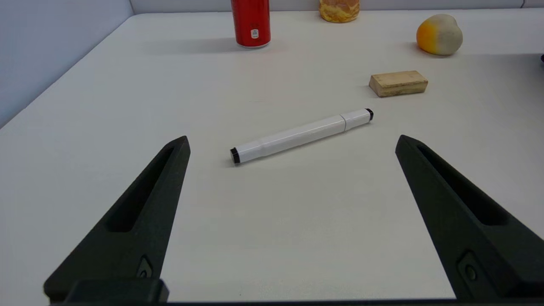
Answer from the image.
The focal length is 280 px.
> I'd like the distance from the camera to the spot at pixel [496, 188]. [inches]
8.9 inches or so.
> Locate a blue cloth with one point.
There isn't a blue cloth in this view.
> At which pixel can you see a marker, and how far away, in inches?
[302, 135], 10.5 inches
